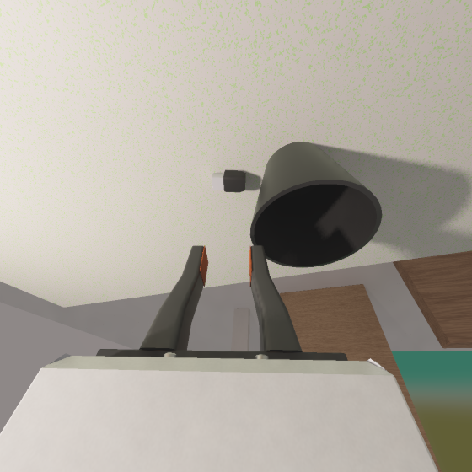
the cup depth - 0.204 m
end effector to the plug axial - 0.097 m
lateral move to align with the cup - right 0.085 m
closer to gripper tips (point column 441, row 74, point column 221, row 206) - point column 221, row 206
